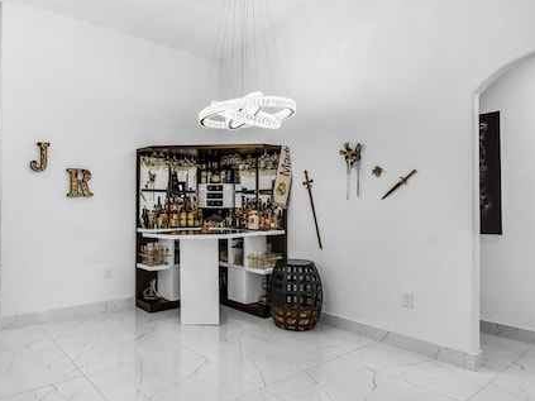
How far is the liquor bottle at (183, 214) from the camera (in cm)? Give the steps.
Edge pixels: (183, 198), (183, 227)
Physical span ≈ 33.4 cm
Span in pixels = 227 − 198 = 29 px
Focal length ≈ 390 px
Distance from the camera = focal length × physical span ÷ span in pixels = 390 × 33.4 ÷ 29 = 449.2 cm
